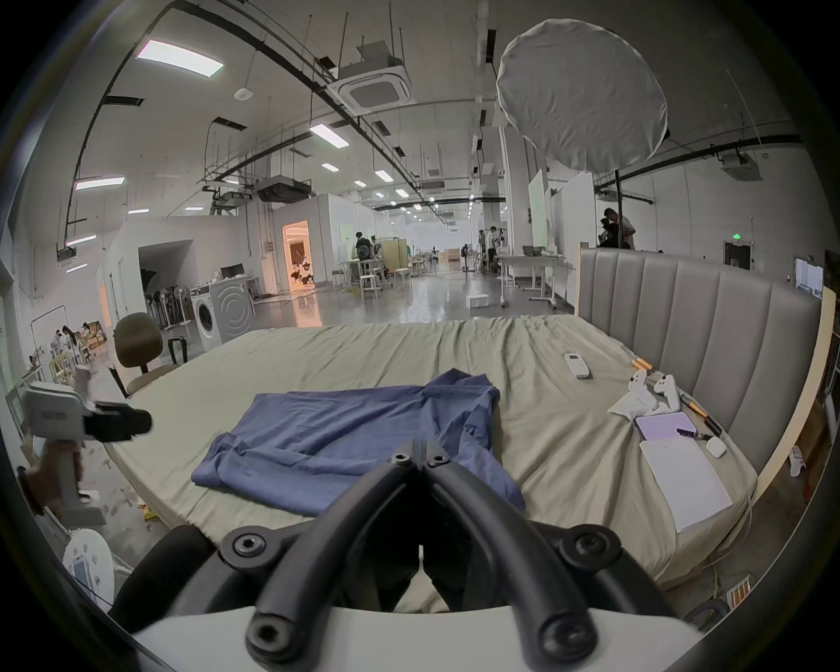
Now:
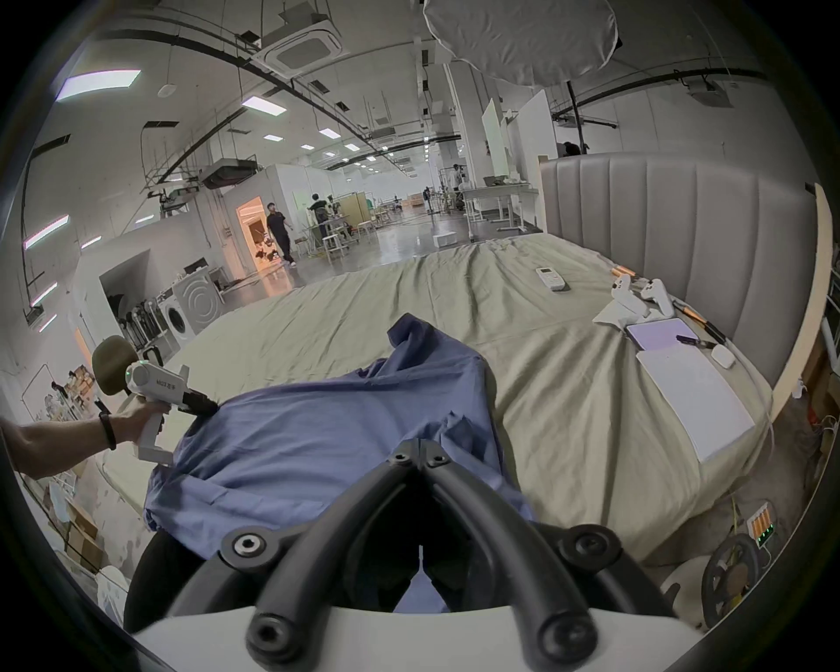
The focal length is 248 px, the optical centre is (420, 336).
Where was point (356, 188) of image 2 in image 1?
[399, 233]
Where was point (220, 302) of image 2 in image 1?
[251, 313]
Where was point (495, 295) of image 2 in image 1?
[527, 375]
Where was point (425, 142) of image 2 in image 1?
[471, 199]
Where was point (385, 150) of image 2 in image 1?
[431, 201]
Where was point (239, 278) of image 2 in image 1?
[270, 293]
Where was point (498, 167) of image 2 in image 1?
[537, 237]
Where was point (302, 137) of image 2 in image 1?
[357, 173]
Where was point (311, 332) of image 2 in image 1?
[354, 376]
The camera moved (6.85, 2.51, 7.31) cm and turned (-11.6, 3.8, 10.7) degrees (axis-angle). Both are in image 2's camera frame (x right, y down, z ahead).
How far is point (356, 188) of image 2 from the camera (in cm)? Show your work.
In image 1: (399, 233)
Lens distortion: too large to triangulate
Depth by eye: about 654.9 cm
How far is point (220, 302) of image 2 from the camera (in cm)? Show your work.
In image 1: (251, 313)
Lens distortion: too large to triangulate
Depth by eye: about 234.0 cm
